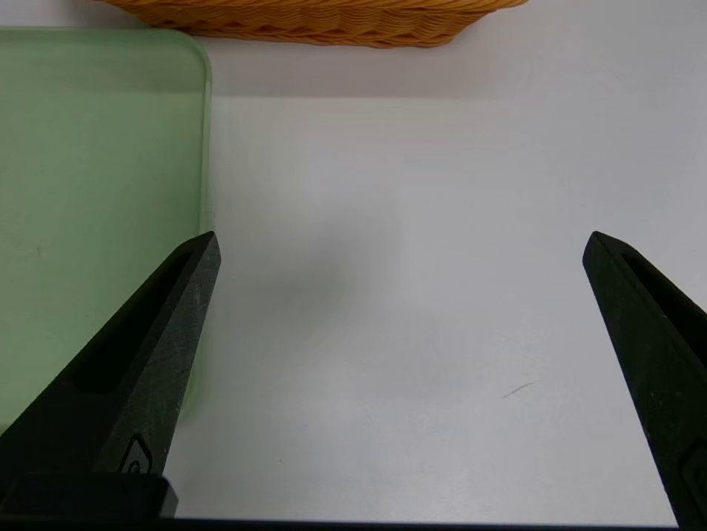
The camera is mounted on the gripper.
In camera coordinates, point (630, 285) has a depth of 9.5cm.
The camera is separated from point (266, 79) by 34.6cm.
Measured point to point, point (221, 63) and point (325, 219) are 14.0cm apart.
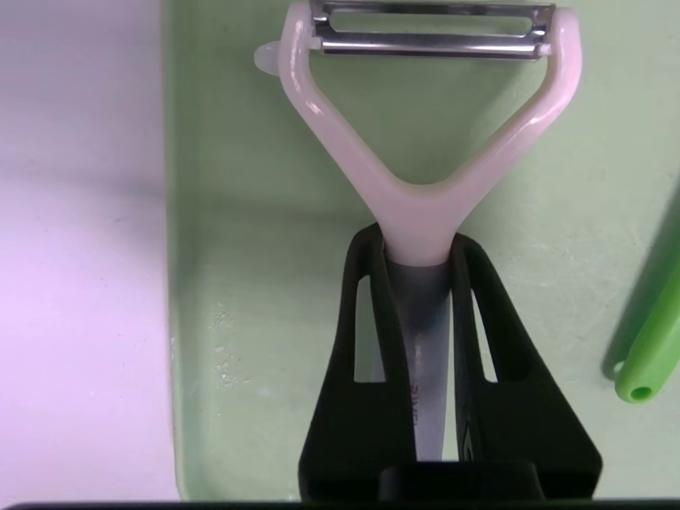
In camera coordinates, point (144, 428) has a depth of 17.1cm.
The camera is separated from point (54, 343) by 15.8cm.
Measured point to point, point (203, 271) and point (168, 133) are 4.1cm apart.
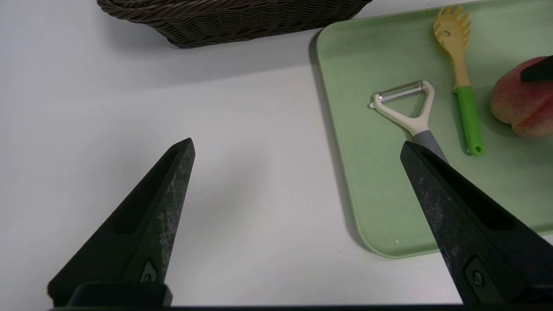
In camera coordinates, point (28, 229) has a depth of 28.8cm.
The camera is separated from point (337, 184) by 28.9cm.
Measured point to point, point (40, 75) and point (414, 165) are 42.7cm apart.
